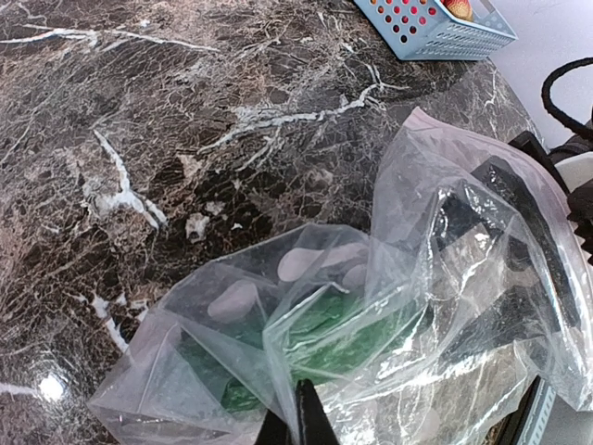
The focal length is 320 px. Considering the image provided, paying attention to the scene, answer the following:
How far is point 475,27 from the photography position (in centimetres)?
25.1

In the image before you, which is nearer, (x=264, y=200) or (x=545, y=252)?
(x=545, y=252)

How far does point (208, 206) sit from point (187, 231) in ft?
0.062

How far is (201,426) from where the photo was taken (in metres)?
0.134

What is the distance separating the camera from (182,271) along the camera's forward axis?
6.14 inches

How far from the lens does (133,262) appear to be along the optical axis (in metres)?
0.147

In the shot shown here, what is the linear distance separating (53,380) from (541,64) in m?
0.824

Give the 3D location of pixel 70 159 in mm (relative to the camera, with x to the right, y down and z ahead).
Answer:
(-120, -35, 144)

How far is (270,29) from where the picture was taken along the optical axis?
23.2 centimetres

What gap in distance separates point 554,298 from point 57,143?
0.279 m

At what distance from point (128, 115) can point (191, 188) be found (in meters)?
0.061

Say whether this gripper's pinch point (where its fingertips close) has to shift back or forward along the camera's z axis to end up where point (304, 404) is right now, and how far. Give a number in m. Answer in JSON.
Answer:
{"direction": "back", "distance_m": 0.018}

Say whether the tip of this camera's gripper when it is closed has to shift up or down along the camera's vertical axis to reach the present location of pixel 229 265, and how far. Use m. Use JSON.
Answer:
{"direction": "up", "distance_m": 0.032}

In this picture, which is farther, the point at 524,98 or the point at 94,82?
the point at 524,98

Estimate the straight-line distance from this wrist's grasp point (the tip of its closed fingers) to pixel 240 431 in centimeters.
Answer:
7.5

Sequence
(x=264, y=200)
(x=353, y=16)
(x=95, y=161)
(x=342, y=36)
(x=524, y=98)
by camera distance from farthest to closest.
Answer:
(x=524, y=98), (x=353, y=16), (x=342, y=36), (x=264, y=200), (x=95, y=161)

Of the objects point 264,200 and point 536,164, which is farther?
point 264,200

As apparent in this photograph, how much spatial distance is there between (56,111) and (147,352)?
14.7 centimetres

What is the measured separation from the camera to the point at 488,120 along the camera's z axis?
0.359 m

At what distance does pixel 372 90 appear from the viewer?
26.1 centimetres

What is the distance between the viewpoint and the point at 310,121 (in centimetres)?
21.9

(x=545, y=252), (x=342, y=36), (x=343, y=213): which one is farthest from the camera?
(x=342, y=36)

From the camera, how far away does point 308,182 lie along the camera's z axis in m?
0.203

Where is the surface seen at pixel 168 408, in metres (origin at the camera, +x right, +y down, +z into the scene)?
(-0.060, 0.092, 0.133)

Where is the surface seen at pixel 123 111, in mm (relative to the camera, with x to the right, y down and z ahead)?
(-98, -67, 164)

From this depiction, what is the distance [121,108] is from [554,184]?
24.5 cm

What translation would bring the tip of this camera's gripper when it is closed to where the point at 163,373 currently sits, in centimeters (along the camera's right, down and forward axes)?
(-6.5, 2.0, 4.6)
